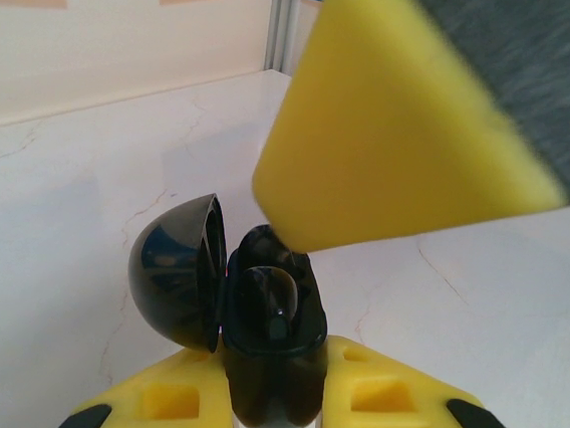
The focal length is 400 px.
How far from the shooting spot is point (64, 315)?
0.828 feet

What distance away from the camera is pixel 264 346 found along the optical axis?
0.221 feet

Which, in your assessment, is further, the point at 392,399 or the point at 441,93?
the point at 392,399

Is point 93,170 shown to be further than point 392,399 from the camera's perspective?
Yes

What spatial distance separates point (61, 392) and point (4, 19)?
1.372 feet

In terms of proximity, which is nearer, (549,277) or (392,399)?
(392,399)

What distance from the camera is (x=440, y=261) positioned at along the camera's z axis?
36.1cm

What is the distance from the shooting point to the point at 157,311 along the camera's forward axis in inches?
2.89

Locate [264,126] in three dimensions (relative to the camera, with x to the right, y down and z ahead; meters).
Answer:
(-0.029, -0.121, 0.544)

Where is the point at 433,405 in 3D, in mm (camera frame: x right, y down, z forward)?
(23, 30, 62)

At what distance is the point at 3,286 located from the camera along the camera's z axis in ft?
0.864

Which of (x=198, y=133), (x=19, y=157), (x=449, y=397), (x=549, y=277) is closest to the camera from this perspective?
(x=449, y=397)

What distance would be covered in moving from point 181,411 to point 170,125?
475mm

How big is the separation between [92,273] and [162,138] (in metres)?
0.228

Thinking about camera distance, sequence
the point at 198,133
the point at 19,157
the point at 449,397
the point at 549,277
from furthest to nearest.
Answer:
the point at 198,133, the point at 19,157, the point at 549,277, the point at 449,397

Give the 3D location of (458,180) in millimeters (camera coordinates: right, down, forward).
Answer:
(18, -3, 41)

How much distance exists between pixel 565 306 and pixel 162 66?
595mm

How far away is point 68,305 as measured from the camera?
0.259 m

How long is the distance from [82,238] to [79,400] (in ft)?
0.459

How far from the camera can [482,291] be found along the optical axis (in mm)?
336

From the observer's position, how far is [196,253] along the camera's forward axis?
7.4 cm

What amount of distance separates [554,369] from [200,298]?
1.020 feet

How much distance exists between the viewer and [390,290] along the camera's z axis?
0.321 metres
